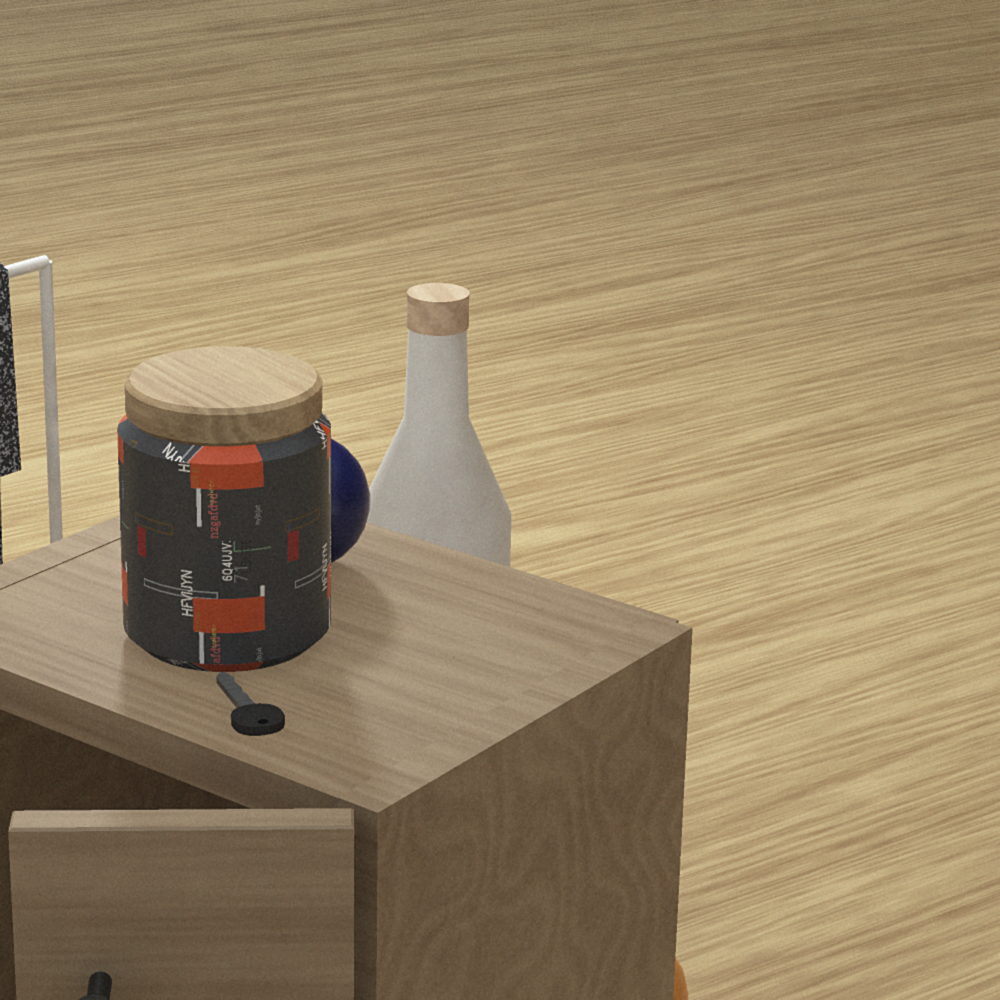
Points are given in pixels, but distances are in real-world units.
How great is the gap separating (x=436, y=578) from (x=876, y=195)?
62.05 inches

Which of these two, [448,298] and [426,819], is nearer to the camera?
[426,819]

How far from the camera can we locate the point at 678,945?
54.19 inches

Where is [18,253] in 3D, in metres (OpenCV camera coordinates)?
(-0.413, -0.211, 2.416)

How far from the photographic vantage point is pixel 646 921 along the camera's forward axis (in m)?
1.14

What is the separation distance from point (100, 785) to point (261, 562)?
211 millimetres

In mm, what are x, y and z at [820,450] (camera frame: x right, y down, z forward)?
(229, -35, 2015)

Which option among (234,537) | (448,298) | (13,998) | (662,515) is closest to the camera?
(234,537)

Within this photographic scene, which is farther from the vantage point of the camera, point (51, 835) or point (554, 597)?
point (554, 597)

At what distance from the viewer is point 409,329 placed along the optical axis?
1.35m

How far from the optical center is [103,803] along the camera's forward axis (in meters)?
1.22

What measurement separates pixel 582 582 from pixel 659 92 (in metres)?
1.32

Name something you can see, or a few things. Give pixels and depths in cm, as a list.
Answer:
- jar [225, 508]: 103.3 cm

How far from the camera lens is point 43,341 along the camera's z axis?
148.8 cm

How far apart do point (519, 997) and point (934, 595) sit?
768mm

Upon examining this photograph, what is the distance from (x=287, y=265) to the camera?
2401 mm

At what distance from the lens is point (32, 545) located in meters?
1.82

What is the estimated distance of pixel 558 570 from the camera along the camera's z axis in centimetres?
180.3
